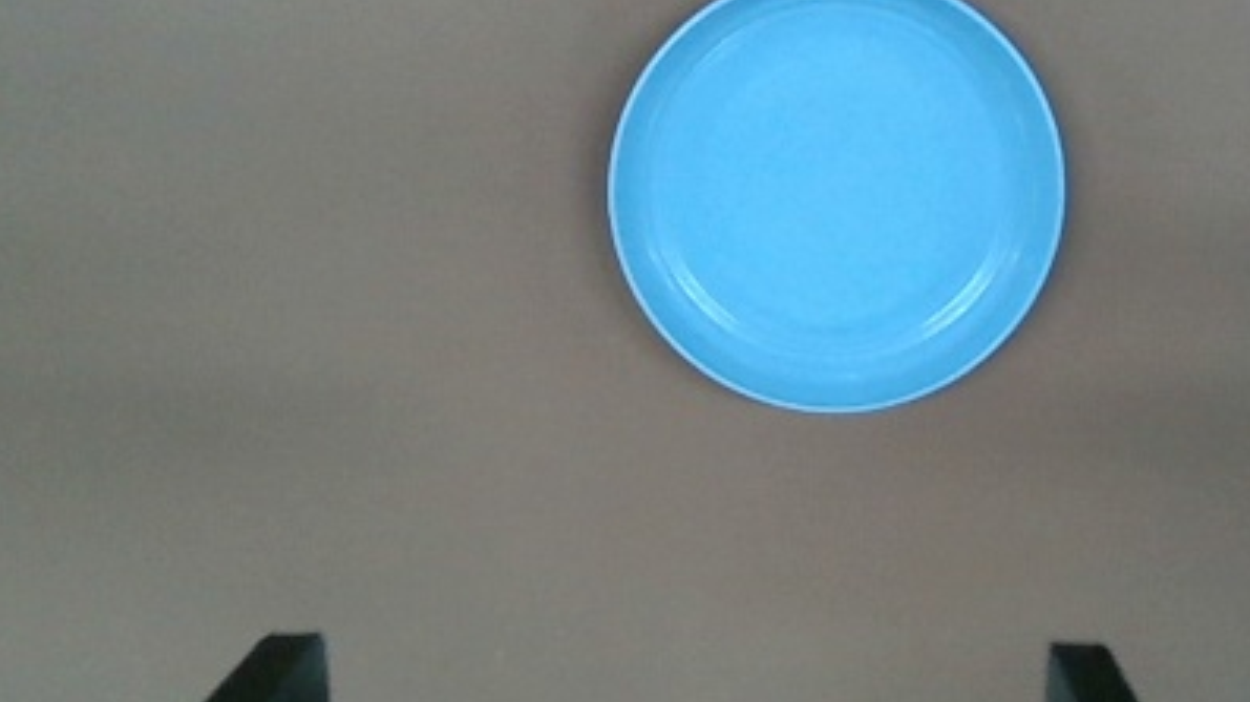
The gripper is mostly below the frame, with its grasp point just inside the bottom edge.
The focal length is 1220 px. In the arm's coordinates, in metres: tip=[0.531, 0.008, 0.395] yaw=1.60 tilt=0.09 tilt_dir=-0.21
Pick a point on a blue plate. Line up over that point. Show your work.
Blue plate: pixel (839, 168)
Going straight down, the gripper lands at: (763, 186)
Offset right in the image ~ 0.034 m
Offset up in the image ~ 0.007 m
Image right, in the arm's axes = (cos(yaw), sin(yaw)) = (cos(1.60), sin(1.60)) = (-0.029, 1.000)
Image up, in the arm's axes = (-sin(yaw), cos(yaw)) = (-1.000, -0.029)
Move = offset right * image right + offset up * image up = 0.034 * (-0.029, 1.000) + 0.007 * (-1.000, -0.029) = (-0.008, 0.034) m
Target = tip + move = (0.531, 0.008) + (-0.008, 0.034) = (0.523, 0.042) m
Length of the move = sqrt((-0.008)**2 + 0.034**2) = 0.035 m
Lined up before moving (within 0.02 m)? 0.035 >= 0.02, so no
